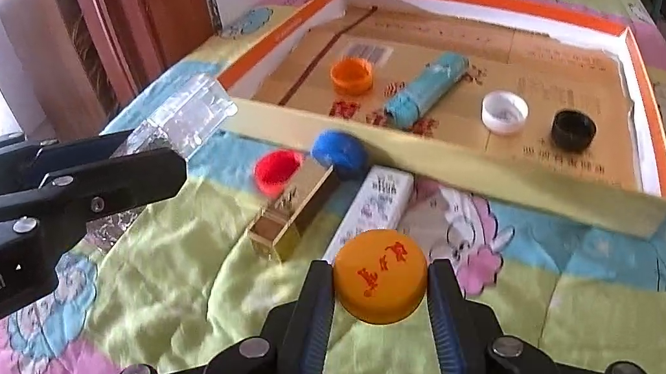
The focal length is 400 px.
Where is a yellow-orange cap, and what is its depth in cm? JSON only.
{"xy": [378, 270], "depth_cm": 11.8}
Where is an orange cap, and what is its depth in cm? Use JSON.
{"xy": [352, 74], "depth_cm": 29.4}
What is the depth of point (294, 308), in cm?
9.4
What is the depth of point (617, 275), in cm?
17.6
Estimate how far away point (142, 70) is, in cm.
37.4
